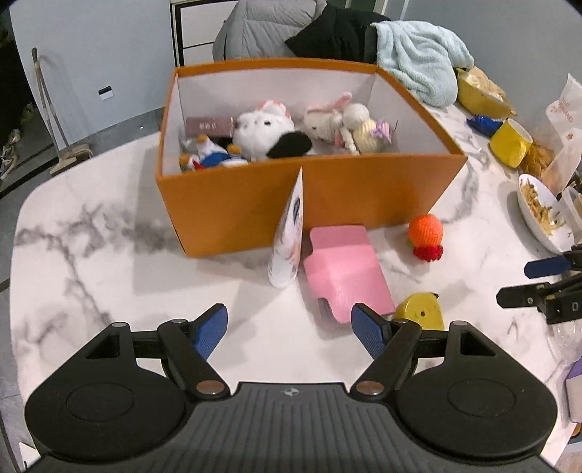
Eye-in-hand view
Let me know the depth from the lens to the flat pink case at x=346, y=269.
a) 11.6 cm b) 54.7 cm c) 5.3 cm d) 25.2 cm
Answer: d
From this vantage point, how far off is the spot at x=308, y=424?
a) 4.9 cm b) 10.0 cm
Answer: a
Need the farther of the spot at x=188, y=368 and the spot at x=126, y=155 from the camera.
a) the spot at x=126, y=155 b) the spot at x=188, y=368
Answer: a
